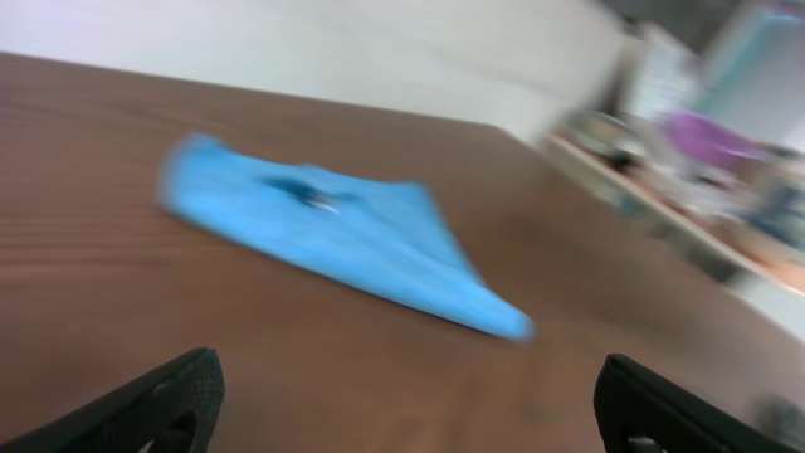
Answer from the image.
What's the forward offset of the cloth at (356, 228) from the fingertips along the tool axis in cm? Leave out the unit. 31
which way to nudge the arm for the cloth at (356, 228), left or right left
